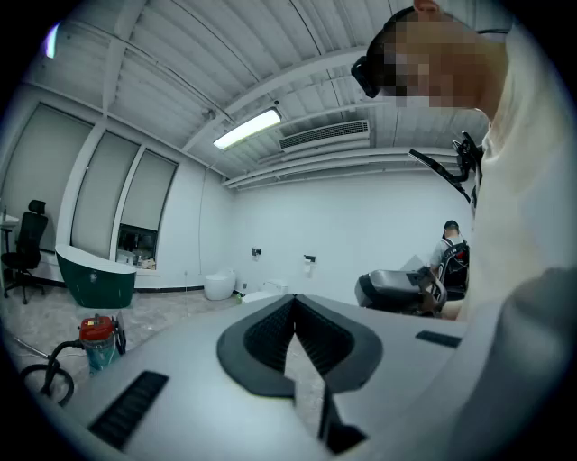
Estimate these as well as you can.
Q1. What distance separates the spot at (331, 203) from the camera?
A) 11.0 feet
B) 7.3 feet
C) 16.4 feet
D) 4.9 feet
A1. B)

Q2. what's the real distance the spot at (331, 203) to the spot at (358, 195)
A) 0.7 feet
B) 1.5 feet
A2. B)

Q3. Please report the distance between the lens and the spot at (394, 208).
A) 11.1 feet
B) 41.1 feet
C) 5.8 feet
D) 21.4 feet
A3. C)

Q4. Does the spot at (197, 238) or the spot at (315, 284) sit farther from the camera?
A) the spot at (315, 284)
B) the spot at (197, 238)
A4. B)

Q5. The spot at (358, 195) and the spot at (393, 290): which is further from the camera?
A) the spot at (358, 195)
B) the spot at (393, 290)
A5. A)

Q6. What's the distance from my viewpoint to the spot at (328, 255)?
A) 13.2 feet
B) 6.8 feet
C) 25.6 feet
A6. B)

